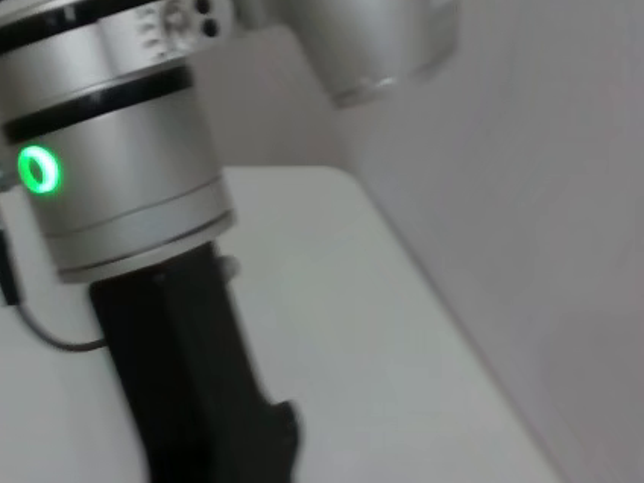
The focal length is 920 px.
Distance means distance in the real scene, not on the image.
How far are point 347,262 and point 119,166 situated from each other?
47.2 cm

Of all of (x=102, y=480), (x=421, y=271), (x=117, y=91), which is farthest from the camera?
(x=421, y=271)

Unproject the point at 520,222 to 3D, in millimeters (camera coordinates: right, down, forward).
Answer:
(128, -12, 608)

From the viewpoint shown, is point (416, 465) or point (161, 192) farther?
point (416, 465)

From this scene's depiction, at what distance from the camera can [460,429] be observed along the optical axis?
61.4cm

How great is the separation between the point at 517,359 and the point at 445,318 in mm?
94

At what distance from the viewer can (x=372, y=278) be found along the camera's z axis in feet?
2.387

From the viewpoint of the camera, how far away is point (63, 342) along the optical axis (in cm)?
58.6

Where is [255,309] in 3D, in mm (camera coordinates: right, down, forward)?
(-48, 49, 659)

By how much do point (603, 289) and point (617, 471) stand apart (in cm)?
10.6

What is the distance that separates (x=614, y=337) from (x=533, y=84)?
165 mm

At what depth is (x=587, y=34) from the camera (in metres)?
0.544

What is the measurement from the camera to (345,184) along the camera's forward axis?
2.734 ft

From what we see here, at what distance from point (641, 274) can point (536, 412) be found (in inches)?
5.24

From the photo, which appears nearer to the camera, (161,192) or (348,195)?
(161,192)

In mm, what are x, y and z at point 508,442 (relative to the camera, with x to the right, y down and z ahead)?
(123, 134, 616)

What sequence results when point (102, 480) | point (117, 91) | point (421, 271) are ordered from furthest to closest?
point (421, 271), point (102, 480), point (117, 91)

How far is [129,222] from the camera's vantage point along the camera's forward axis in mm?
278

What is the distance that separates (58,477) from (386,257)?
0.342 m

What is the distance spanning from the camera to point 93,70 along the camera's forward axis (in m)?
0.268

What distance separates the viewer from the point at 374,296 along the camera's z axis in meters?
0.709

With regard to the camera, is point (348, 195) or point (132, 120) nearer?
point (132, 120)

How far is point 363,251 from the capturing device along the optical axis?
0.756 metres
